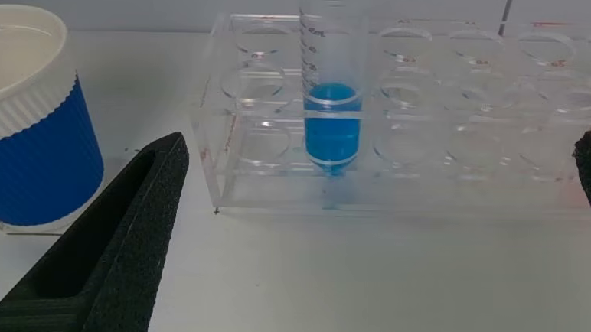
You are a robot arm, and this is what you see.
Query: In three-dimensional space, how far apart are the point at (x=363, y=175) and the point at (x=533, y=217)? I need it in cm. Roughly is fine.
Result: About 10cm.
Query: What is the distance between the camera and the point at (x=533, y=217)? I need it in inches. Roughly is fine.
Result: About 10in.
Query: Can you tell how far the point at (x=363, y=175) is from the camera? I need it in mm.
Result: About 289mm.
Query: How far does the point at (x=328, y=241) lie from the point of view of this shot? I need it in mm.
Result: About 265mm.
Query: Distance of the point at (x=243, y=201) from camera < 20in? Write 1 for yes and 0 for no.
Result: 1
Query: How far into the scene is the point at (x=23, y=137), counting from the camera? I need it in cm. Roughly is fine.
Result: About 23cm.
